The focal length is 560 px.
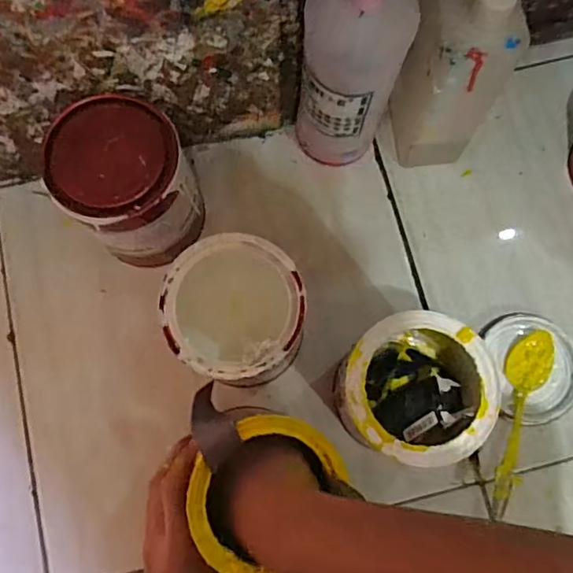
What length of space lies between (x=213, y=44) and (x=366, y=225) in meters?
0.236

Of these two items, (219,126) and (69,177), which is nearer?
(69,177)

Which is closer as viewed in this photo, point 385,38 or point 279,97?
point 385,38

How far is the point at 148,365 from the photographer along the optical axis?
0.549 meters

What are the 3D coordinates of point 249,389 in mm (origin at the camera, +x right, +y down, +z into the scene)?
(-36, 98, 536)

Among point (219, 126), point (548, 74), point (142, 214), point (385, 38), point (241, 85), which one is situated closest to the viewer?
point (385, 38)

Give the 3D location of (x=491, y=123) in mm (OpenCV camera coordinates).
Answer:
(217, -173, 596)

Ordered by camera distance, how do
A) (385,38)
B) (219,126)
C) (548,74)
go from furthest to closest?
(548,74), (219,126), (385,38)

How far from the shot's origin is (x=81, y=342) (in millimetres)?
557

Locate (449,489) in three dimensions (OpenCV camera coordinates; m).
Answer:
(0.149, 0.186, 0.518)

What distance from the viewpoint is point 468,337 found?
417 millimetres

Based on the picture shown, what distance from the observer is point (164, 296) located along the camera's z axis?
1.405 ft

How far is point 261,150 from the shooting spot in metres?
0.599

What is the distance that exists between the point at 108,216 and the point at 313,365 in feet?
0.772

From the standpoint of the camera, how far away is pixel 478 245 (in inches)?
22.66

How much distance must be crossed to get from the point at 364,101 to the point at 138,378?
0.328m

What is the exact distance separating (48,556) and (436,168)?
1.733 ft

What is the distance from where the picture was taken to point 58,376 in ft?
1.792

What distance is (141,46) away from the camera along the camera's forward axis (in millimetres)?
420

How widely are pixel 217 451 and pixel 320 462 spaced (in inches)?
2.91

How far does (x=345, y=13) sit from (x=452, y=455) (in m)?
0.316

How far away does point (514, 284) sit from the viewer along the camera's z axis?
0.564m

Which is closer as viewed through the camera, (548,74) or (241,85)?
(241,85)
